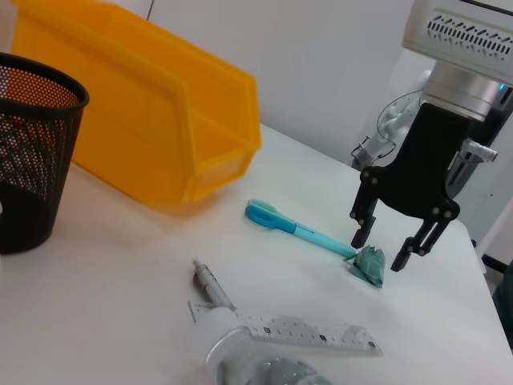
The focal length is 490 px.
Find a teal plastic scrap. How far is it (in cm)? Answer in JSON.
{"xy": [370, 265], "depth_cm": 46.6}
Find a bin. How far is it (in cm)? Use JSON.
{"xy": [145, 120], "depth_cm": 39.0}
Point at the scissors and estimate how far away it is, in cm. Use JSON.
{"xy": [292, 227], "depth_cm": 48.7}
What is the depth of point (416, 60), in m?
2.06
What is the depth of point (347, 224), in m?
0.57
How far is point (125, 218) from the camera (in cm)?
39.9
